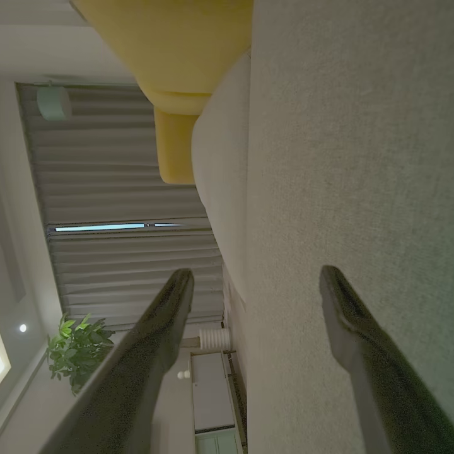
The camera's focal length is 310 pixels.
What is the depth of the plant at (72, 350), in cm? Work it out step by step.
True size ~ 70.7 cm
Edges: (52, 378), (94, 323)
Size in the image = sqrt((94 - 52)**2 + (378 - 323)**2) = 69 px
Depth = focal length * true size / size in the image = 310 * 70.7 / 69 = 317.6 cm
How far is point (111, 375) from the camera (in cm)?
6.7
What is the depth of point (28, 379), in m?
3.30
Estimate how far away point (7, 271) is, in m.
3.26
